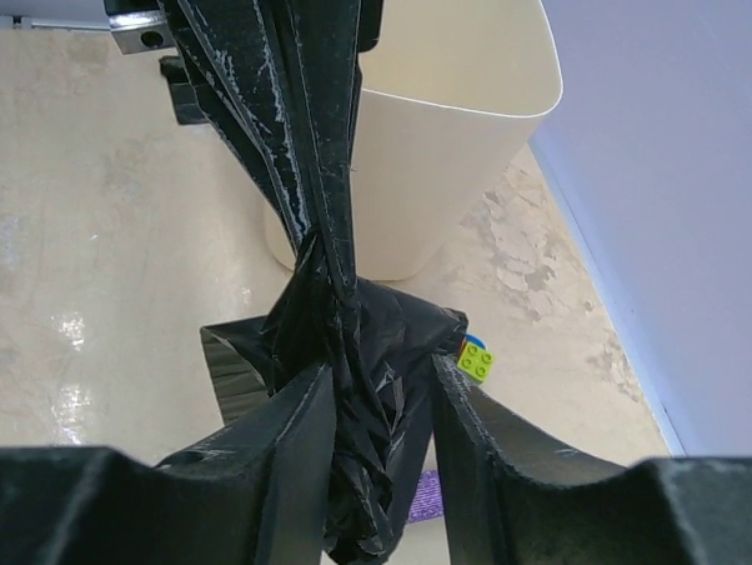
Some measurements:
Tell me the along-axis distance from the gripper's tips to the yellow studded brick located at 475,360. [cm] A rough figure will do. Something like 19cm.
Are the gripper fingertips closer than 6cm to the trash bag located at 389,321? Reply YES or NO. YES
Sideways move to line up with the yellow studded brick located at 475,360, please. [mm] It comes to 89mm right.
